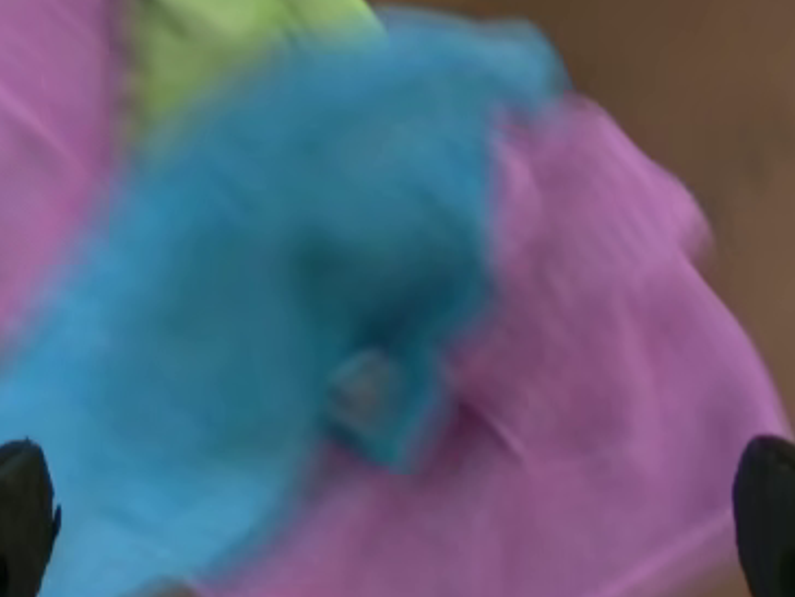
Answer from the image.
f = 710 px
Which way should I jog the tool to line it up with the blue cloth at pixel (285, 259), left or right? Measured against the claw, the blue cloth at pixel (285, 259) lies left.
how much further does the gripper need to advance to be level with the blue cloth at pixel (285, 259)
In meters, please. Along the tool axis, the blue cloth at pixel (285, 259) sits beyond the tool tip by 0.141m.
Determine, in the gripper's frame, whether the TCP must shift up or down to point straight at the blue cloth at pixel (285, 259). In gripper coordinates, pointing straight at the blue cloth at pixel (285, 259) requires the gripper to move down.
